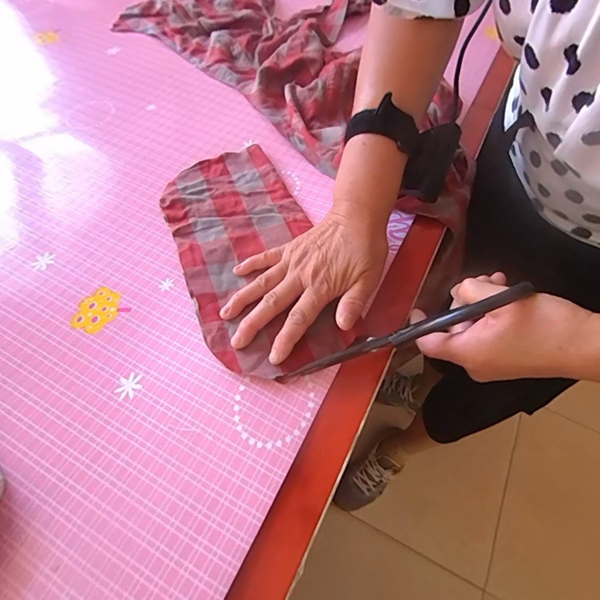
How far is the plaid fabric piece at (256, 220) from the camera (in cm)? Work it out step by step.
Opposite edges: (200, 161), (302, 369)
True size: about 23.4 cm
Size in the image = sqrt((302 - 200)^2 + (369 - 161)^2) = 232 px
Focal length: about 370 px
Distance from the camera = focal length * true size / size in the image = 370 * 23.4 / 232 = 37.3 cm
